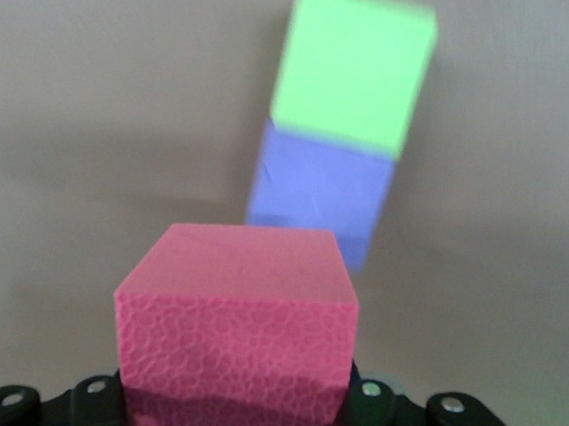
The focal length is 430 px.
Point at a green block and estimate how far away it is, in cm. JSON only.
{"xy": [357, 46], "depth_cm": 18.9}
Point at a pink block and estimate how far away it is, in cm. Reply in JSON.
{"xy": [238, 315], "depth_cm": 10.2}
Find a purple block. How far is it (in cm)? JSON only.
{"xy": [312, 186], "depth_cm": 20.7}
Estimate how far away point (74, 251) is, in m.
0.279
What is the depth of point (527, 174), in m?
0.252
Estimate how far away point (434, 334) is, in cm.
28.4
